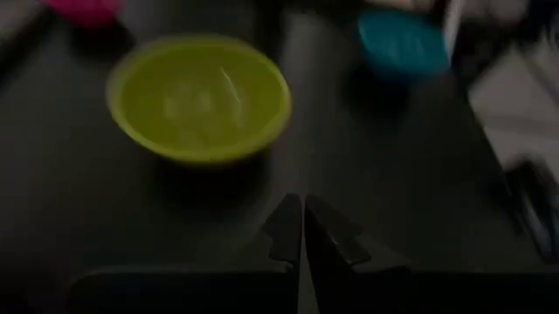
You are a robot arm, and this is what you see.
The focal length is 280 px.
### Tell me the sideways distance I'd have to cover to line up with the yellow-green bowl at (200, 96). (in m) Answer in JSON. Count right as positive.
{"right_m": -0.122}

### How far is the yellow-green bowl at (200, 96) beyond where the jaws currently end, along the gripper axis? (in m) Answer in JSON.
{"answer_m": 0.296}

